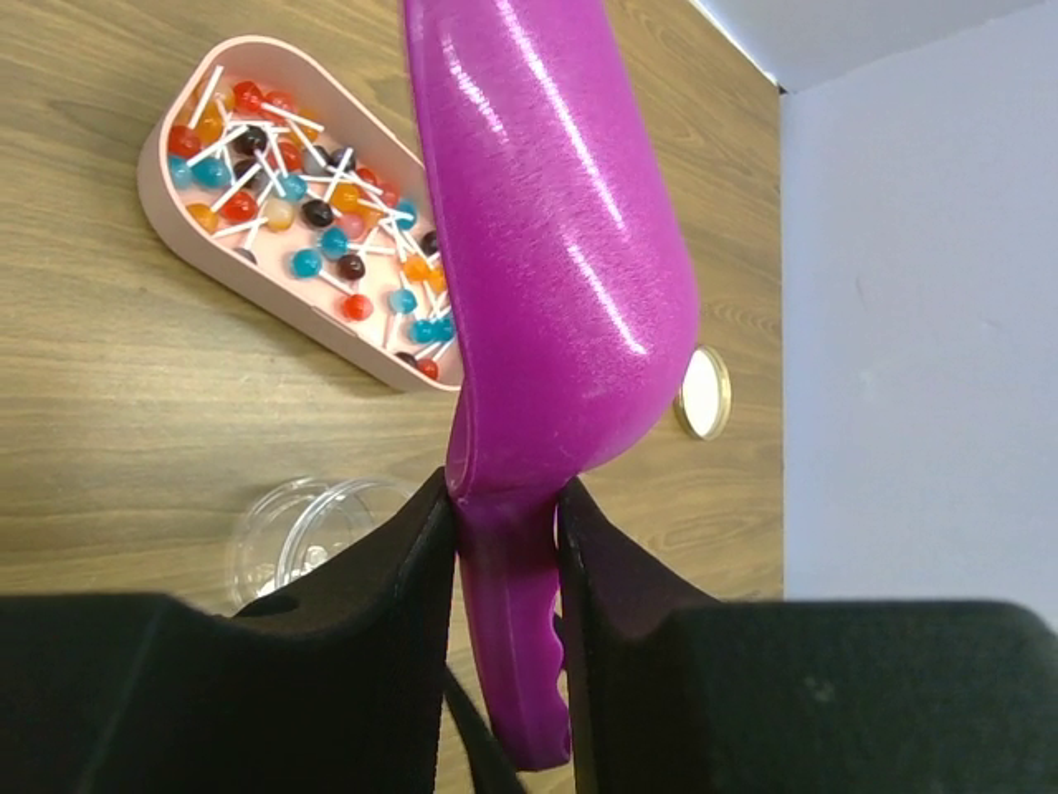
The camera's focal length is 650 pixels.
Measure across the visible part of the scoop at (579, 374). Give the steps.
Real size ≈ 3.8 cm
Endpoints: (463, 385), (687, 365)
Size in pixels = √((687 − 463)² + (385 − 365)²) = 225 px
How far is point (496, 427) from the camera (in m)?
0.108
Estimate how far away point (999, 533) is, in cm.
62.3
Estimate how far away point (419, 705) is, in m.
0.096
